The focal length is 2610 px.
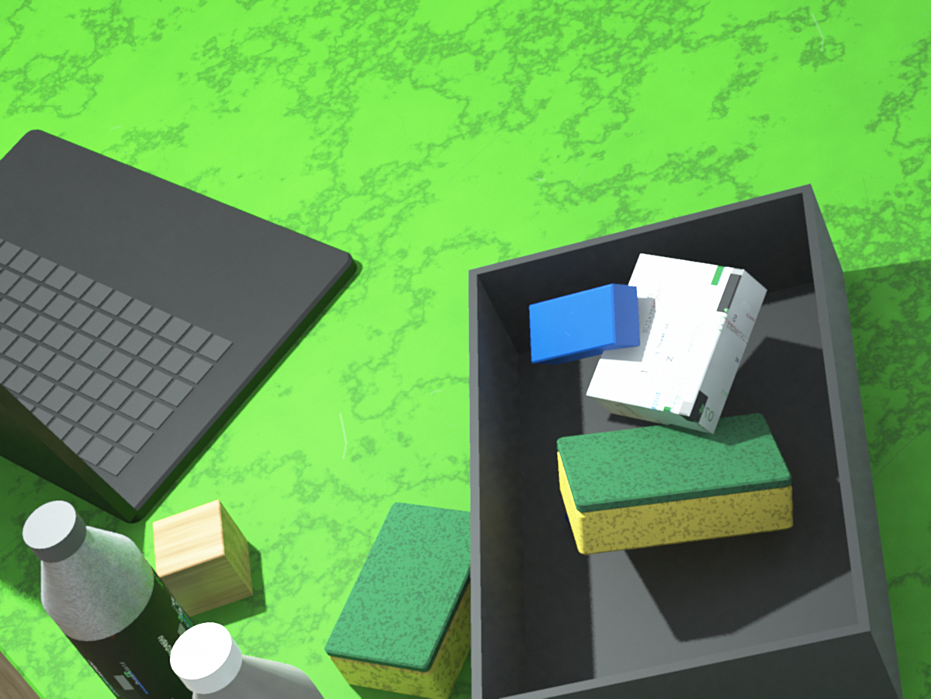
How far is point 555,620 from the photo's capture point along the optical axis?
1395 millimetres

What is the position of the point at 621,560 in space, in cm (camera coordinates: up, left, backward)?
(-11.3, -8.4, -140.6)

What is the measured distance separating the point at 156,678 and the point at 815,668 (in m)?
0.366

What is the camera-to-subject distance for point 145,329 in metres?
1.642

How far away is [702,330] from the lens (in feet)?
4.533

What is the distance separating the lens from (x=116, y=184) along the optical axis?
1.744 metres

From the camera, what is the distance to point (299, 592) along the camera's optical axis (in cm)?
147.4

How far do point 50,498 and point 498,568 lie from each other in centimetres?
34.7

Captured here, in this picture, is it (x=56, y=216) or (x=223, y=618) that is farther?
(x=56, y=216)

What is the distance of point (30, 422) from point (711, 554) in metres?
0.387

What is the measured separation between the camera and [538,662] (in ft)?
4.531

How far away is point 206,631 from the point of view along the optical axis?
47.34 inches

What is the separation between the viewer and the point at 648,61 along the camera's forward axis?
1.657 meters

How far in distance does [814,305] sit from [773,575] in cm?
18.3

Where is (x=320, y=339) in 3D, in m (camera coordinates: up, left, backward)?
(0.006, 0.089, -1.599)

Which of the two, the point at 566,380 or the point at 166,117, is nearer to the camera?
the point at 566,380

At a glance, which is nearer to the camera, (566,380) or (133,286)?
(566,380)
